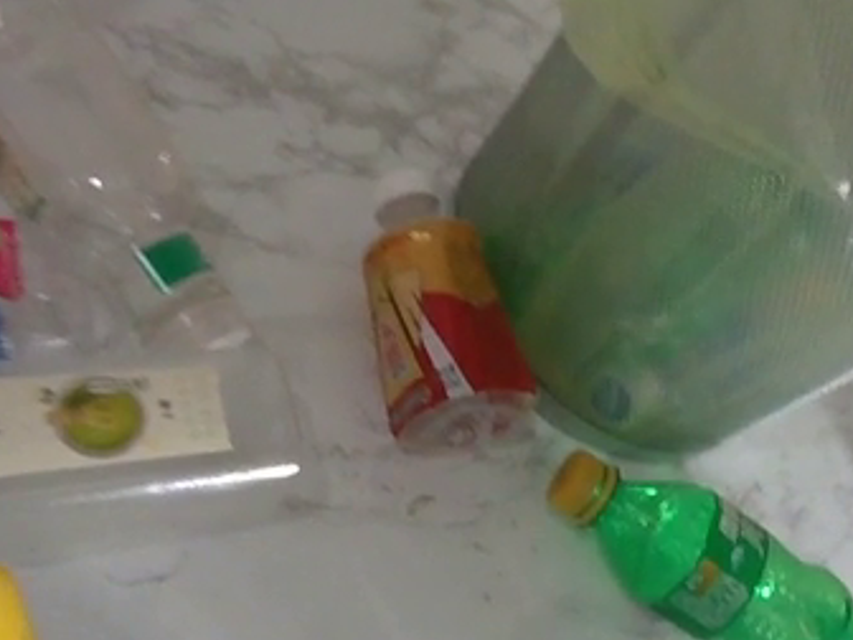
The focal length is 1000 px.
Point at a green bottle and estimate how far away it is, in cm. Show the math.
Position in the image: (686, 557)
Edge pixels: (673, 620), (742, 513)
Span in pixels = √((742 − 673)² + (620 − 513)²) = 127 px
Real span ≈ 5.7 cm
Distance from the camera = focal length × real span / span in pixels = 1000 × 5.7 / 127 = 44.9 cm
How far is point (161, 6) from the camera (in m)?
0.511
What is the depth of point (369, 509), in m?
0.424
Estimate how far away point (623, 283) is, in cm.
41.9
